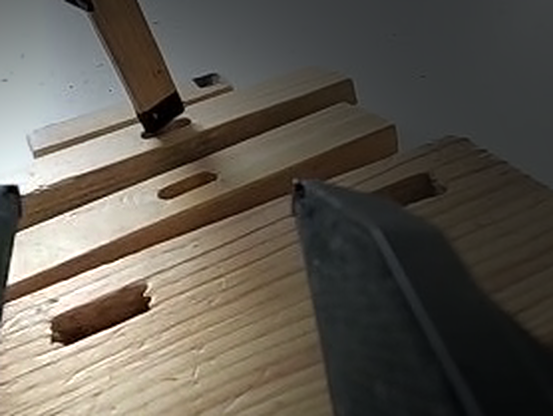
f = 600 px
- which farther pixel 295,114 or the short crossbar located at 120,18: Pixel 295,114
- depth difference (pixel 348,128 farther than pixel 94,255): 2.0 inches
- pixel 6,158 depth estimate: 13.5 inches
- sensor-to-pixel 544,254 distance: 9.1 inches
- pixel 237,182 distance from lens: 10.5 inches
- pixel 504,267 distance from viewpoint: 8.9 inches
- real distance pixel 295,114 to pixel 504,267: 5.2 inches
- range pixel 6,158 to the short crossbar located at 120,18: 5.0 inches
